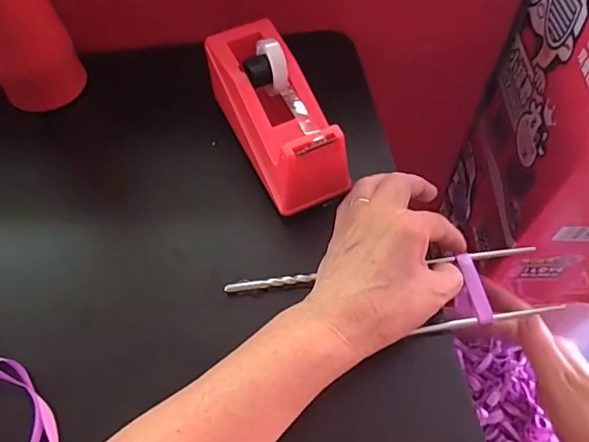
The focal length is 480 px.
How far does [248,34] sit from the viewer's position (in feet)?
1.276

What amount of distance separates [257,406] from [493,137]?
1.595 ft

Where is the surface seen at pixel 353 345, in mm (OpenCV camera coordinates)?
(33, 70, 270)

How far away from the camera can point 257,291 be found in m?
0.337

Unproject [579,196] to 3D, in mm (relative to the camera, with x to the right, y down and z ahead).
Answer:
(269, -23, 454)

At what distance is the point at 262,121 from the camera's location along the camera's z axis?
0.354 meters

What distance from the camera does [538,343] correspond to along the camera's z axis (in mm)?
342

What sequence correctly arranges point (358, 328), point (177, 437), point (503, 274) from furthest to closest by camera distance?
point (503, 274) > point (358, 328) > point (177, 437)

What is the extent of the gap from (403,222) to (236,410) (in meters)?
0.147

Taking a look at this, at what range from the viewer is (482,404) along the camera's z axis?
0.671m

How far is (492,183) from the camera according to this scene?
1.984 ft

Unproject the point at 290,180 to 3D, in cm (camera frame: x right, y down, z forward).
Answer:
(-0.3, -2.8, 33.9)

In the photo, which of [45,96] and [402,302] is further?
[45,96]

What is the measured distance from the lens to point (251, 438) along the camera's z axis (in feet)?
0.807

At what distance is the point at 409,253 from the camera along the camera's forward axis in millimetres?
292

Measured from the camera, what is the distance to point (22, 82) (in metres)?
0.420

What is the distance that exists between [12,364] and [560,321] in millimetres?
715

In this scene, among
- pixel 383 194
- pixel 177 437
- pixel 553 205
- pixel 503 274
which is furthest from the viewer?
pixel 503 274

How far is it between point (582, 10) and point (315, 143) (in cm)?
28.8

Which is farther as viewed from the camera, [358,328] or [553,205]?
[553,205]

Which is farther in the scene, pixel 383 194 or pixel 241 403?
pixel 383 194

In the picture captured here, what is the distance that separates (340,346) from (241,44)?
0.815ft

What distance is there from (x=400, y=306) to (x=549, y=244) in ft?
1.134
